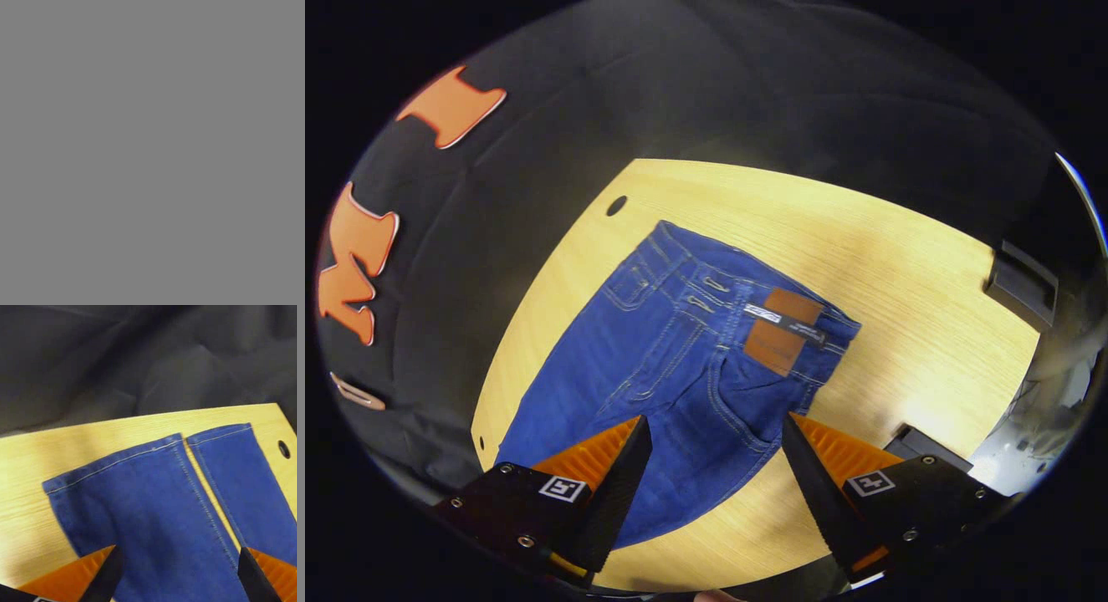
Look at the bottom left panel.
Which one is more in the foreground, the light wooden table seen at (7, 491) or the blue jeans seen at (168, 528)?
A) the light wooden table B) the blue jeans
A)
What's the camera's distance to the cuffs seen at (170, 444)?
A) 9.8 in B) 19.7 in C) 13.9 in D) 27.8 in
C)
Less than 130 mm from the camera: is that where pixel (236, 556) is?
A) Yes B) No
B)
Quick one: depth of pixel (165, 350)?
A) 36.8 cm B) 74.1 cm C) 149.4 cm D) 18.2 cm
B)
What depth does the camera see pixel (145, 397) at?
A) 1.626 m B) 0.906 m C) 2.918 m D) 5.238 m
B)
